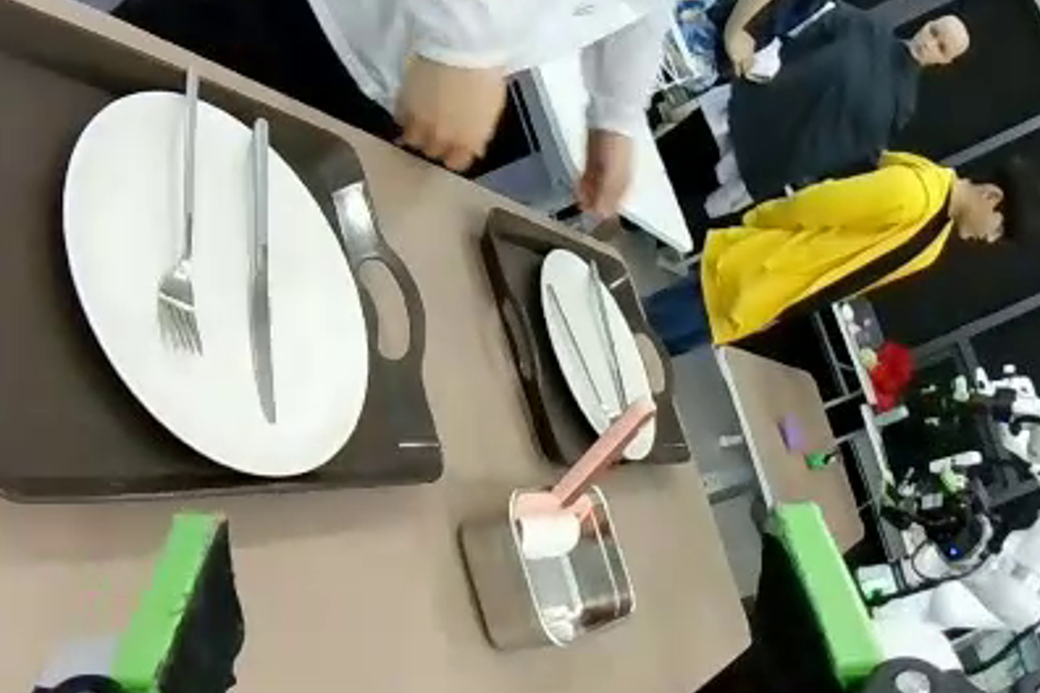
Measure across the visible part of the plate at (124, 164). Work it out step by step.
Actual size ≈ 25.1 cm
Opposite edges: (123, 100), (308, 471)
Size in pixels = √((308 − 123)² + (471 − 100)²) = 415 px
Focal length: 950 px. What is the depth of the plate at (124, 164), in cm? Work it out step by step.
Distance from the camera = focal length × actual size ÷ size in pixels = 950 × 25.1 ÷ 415 = 57.5 cm
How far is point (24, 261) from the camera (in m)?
0.460
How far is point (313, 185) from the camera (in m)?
0.729
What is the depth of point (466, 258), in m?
0.919
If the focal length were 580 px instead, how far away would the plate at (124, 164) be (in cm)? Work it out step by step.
Distance from the camera = focal length × actual size ÷ size in pixels = 580 × 25.1 ÷ 415 = 35.1 cm
